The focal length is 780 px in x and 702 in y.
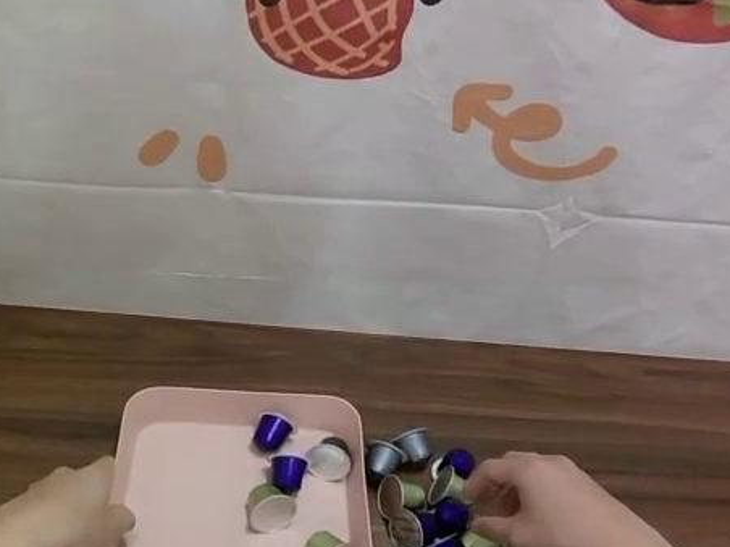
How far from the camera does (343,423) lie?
62.3 centimetres

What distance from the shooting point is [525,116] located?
24.42 inches

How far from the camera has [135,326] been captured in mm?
722

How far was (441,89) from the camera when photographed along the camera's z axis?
0.60 m

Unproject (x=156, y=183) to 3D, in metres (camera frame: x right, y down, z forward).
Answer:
(-0.170, -0.081, 0.621)

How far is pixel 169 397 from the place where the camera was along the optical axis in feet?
2.01

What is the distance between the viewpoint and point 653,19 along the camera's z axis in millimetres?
577

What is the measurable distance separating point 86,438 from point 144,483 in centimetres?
7.4

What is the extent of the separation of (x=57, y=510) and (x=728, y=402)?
0.63 m

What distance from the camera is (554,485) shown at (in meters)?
0.49

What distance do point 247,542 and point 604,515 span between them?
0.25m

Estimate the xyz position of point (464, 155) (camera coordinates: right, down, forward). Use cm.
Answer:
(8.0, -10.7, 64.6)

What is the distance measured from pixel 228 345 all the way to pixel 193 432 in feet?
0.46

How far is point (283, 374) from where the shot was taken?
0.69 metres

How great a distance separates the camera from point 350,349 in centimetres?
76.3

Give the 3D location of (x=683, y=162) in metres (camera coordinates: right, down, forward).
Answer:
(0.262, -0.102, 0.665)
